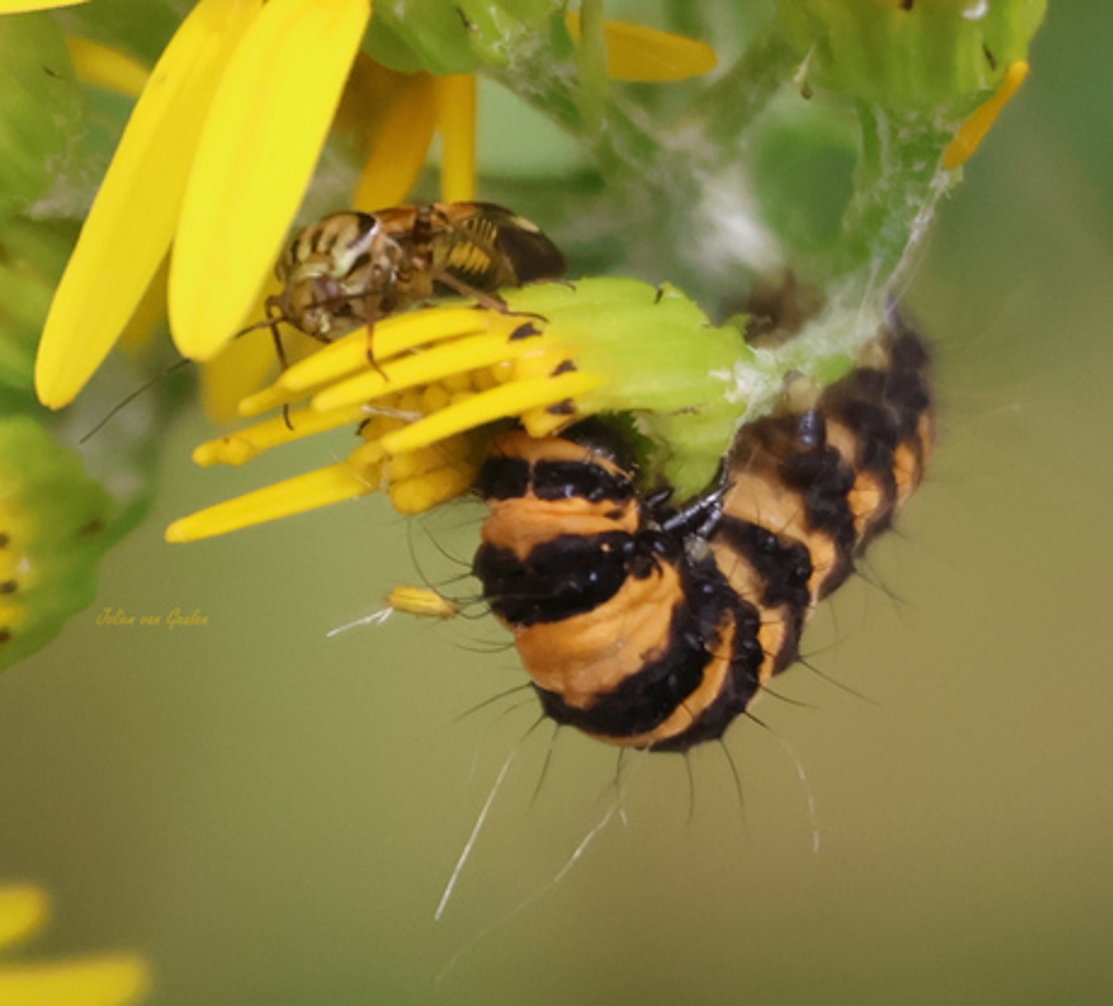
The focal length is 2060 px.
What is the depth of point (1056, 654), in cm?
6.1
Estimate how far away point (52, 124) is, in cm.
4.6
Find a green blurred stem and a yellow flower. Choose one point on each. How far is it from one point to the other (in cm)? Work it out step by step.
Green blurred stem: pixel (891, 192), depth ≈ 4.6 cm
Yellow flower: pixel (492, 388), depth ≈ 4.3 cm
Difference in the image plane ≈ 1.0 cm
Depth difference = 4.6 − 4.3 = 0.3 cm
Straight-line distance = √(difference in the image plane² + depth difference²) = √(1.0² + 0.3²) = 1.0 cm
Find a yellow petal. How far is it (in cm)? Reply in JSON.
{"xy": [390, 342], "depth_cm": 4.1}
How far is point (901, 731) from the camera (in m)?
0.06
